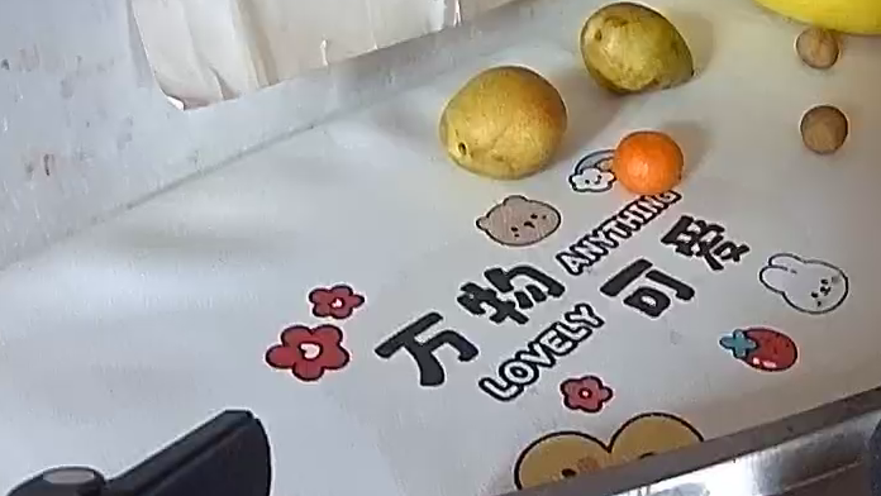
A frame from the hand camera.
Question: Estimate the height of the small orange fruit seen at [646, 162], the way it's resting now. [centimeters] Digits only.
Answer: 2.4

